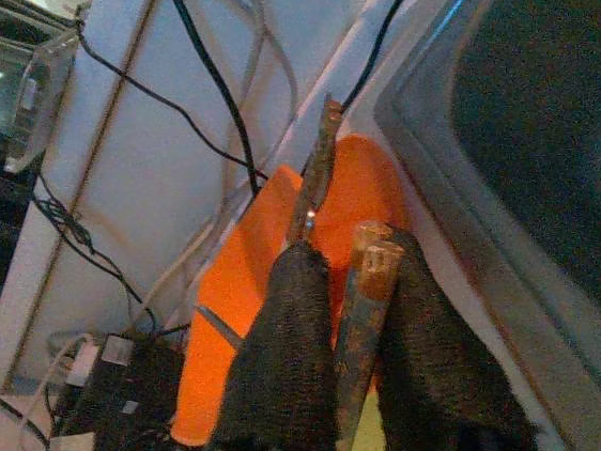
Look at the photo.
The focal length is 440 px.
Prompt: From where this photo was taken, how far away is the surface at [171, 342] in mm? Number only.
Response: 587

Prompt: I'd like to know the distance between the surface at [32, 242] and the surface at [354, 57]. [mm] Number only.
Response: 405

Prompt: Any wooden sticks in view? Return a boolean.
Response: true

